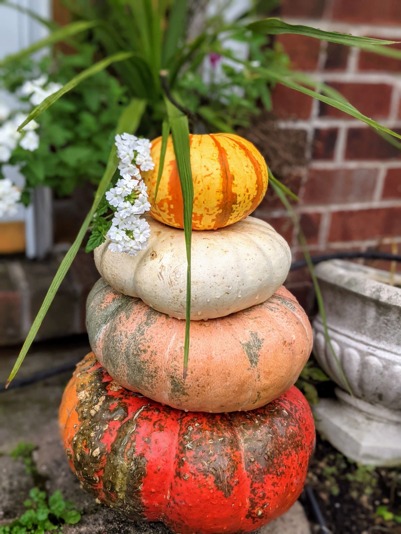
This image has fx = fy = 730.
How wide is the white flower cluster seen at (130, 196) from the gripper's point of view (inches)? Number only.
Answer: 1.5
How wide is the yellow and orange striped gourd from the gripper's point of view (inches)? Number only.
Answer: 4.7
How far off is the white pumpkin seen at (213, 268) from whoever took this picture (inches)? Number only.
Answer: 27.4
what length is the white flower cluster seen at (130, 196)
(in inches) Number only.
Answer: 4.3
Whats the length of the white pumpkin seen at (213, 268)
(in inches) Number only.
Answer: 7.3
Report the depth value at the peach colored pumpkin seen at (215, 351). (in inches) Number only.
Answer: 28.0
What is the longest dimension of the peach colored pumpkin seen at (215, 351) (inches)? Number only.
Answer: 8.5
